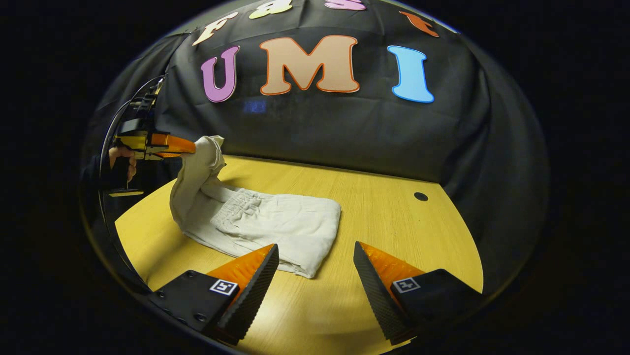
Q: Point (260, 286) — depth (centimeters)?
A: 8.2 centimeters
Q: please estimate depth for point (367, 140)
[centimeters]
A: 54.7 centimeters
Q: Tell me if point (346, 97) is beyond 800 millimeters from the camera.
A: No
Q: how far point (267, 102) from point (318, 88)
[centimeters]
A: 21.6 centimeters
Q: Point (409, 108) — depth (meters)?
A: 0.427 meters
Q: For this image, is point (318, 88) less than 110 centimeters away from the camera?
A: Yes
